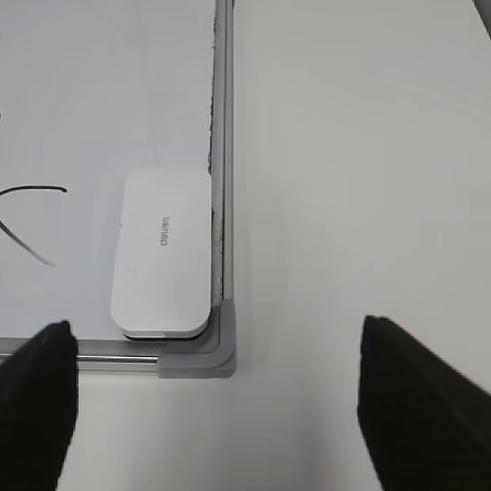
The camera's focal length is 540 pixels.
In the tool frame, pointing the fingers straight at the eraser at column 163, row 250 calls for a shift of 32 millimeters left and 78 millimeters down.
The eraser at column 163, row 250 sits 237 millimeters from the gripper's fingertips.
